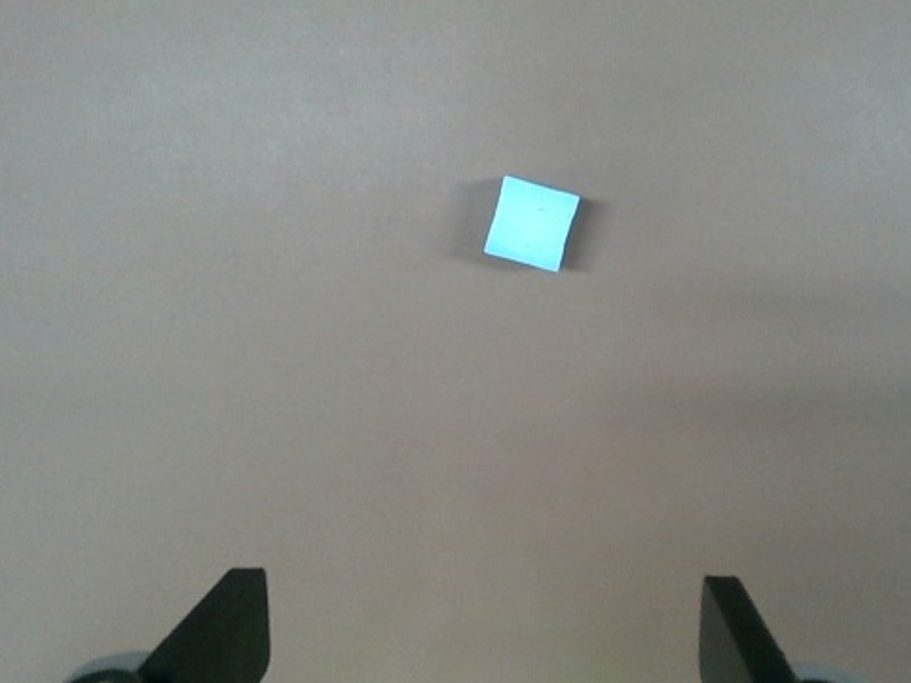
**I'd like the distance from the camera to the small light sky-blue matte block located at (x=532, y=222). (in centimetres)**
56.1 cm.

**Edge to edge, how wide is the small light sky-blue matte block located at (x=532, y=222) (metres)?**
0.058 m.

